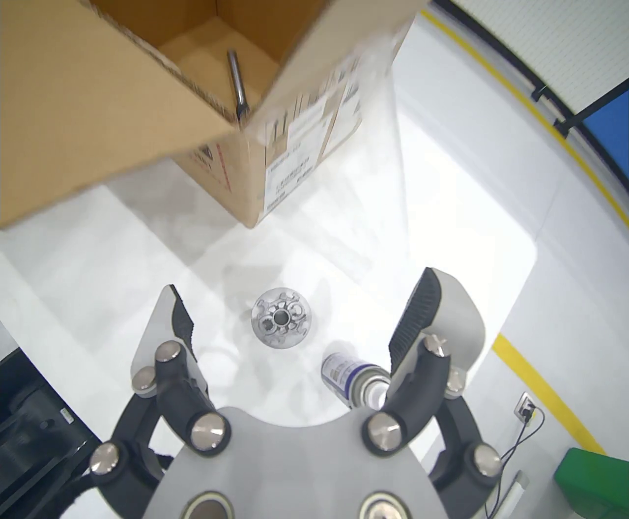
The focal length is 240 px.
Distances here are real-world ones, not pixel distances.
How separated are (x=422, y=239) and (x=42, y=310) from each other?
0.460m

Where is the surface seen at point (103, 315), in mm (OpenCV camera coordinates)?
(-216, 53, 250)

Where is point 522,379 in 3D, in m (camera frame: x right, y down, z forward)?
(0.924, 0.476, 0.939)

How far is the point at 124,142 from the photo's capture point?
0.109 m

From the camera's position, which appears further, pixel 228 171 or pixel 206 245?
pixel 206 245

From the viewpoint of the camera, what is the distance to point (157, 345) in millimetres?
88

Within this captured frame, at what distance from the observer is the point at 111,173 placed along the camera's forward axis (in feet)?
0.327

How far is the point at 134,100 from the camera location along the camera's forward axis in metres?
0.123

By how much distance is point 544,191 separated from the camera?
124.6 cm

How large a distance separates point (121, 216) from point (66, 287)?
0.095m

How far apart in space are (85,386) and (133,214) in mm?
189

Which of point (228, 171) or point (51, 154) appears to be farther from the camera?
point (228, 171)

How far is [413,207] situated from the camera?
1.088ft

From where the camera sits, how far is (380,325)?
291 mm

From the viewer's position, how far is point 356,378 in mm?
192

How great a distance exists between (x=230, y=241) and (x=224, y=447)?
9.89 inches

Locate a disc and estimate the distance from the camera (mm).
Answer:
(281,317), 222 mm

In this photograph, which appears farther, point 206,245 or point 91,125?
point 206,245
